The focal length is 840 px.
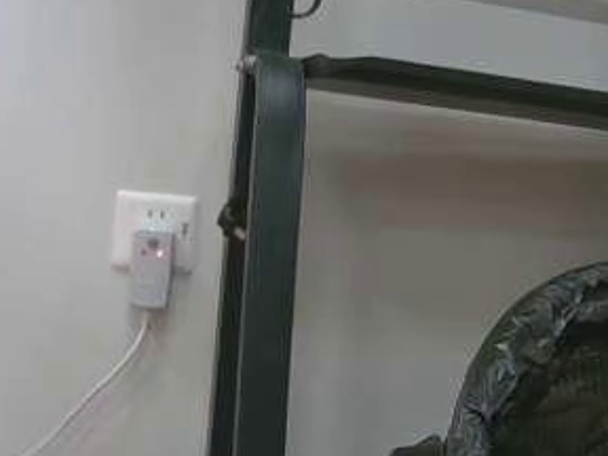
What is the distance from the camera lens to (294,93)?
68.6 centimetres

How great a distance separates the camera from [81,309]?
0.94m

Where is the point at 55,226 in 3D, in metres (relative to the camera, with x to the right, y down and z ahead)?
(-0.259, 0.000, 0.922)

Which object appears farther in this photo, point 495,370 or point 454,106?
point 454,106

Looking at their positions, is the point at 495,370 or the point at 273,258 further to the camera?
the point at 273,258

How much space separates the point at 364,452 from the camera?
1010 mm

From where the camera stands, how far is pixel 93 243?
0.93m

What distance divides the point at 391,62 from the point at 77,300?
47.9 centimetres

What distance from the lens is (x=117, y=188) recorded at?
0.93 meters

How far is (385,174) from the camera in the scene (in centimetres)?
96.4

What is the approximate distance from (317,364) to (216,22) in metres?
0.40

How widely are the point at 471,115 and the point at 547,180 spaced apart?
130 millimetres

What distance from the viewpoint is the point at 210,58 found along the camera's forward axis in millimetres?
920

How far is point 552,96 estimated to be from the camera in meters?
0.67

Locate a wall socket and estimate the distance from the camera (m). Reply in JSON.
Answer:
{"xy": [136, 214], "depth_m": 0.925}

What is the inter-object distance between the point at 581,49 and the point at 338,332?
452 mm

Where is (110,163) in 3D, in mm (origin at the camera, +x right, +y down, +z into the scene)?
(-201, -67, 920)

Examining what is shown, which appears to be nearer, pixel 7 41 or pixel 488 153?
pixel 7 41
